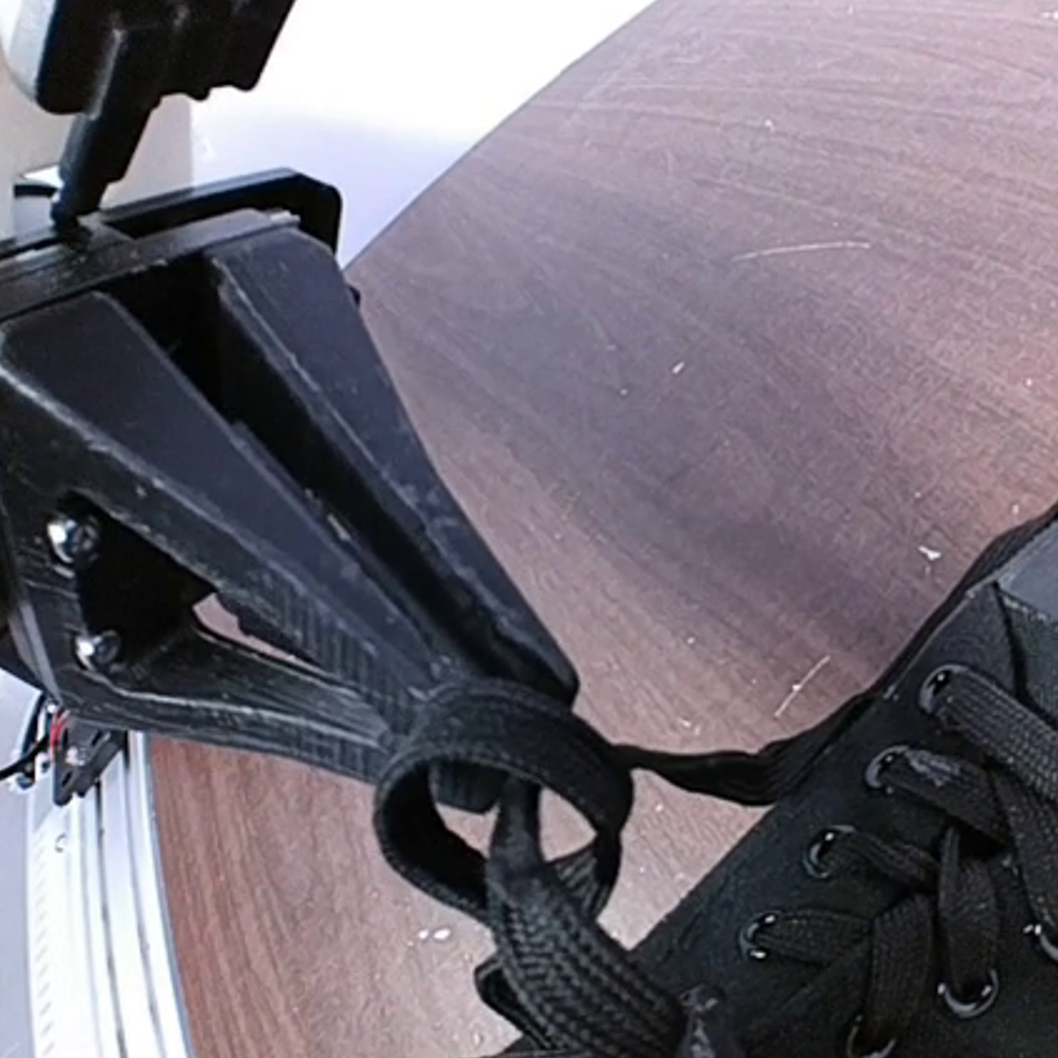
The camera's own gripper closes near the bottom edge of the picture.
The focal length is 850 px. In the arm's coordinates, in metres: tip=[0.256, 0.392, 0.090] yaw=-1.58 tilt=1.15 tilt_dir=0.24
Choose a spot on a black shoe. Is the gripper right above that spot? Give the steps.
Black shoe: pixel (1021, 891)
Where the gripper would land: (666, 1022)
Gap right in the picture ≈ 0.041 m
Gap up in the picture ≈ 0.015 m
Picture right, in the arm's axes = (cos(yaw), sin(yaw)) = (cos(-1.58), sin(-1.58)) = (-0.009, -1.000)
Picture up, in the arm's axes = (-sin(yaw), cos(yaw)) = (1.000, -0.009)
Move = gap right * picture right + gap up * picture up = 0.041 * (-0.009, -1.000) + 0.015 * (1.000, -0.009) = (0.015, -0.041) m
Target = tip + move = (0.256, 0.392) + (0.015, -0.041) = (0.271, 0.351) m
Distance to move = sqrt(0.015^2 + (-0.041)^2) = 0.044 m
Lined up (within 0.02 m)? 0.044 >= 0.02, so no
